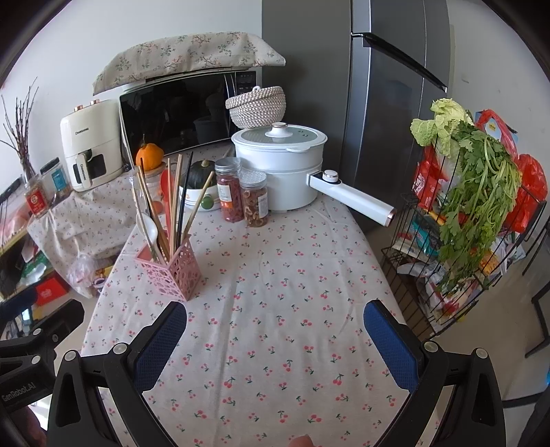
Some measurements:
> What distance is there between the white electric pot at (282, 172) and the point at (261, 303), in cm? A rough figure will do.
27
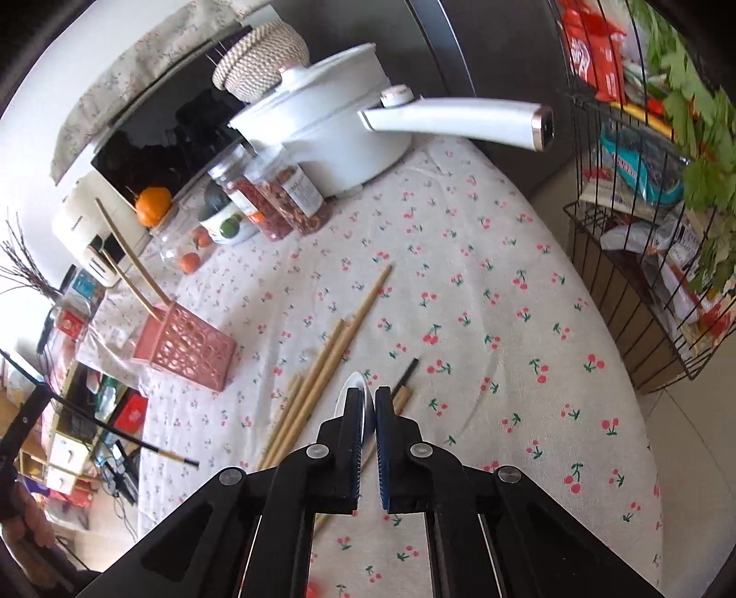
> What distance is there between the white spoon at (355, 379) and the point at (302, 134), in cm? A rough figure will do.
28
